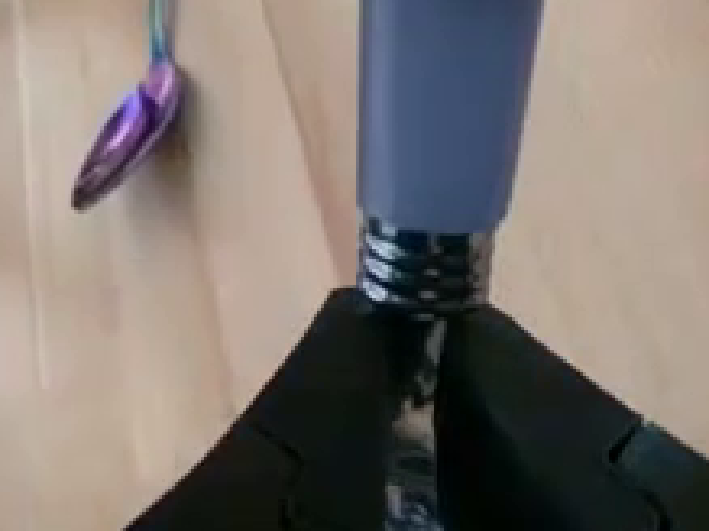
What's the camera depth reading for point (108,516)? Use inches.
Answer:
The z-distance from the camera to point (108,516) is 13.4 inches.
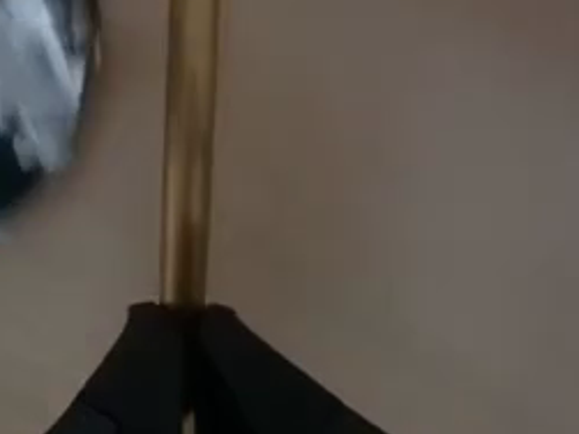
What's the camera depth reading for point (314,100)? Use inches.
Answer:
The z-distance from the camera to point (314,100) is 4.4 inches.
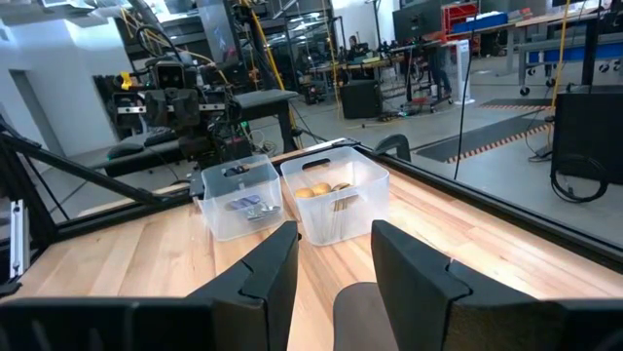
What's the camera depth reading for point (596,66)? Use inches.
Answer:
The z-distance from the camera to point (596,66) is 118.1 inches.
